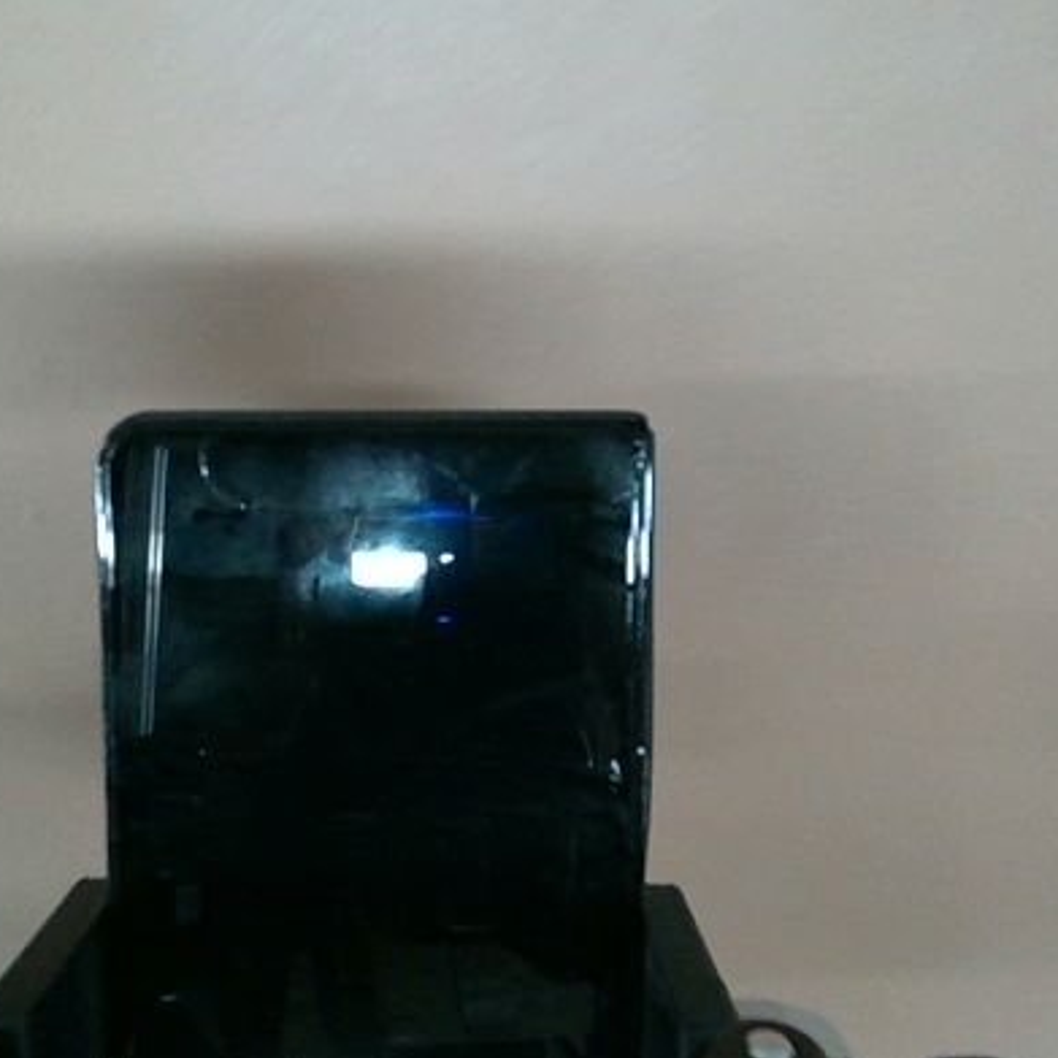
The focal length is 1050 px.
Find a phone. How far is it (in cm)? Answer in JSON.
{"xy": [377, 621], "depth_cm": 13.2}
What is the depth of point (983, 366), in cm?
23.0
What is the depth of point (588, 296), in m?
0.22
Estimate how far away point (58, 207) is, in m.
0.21
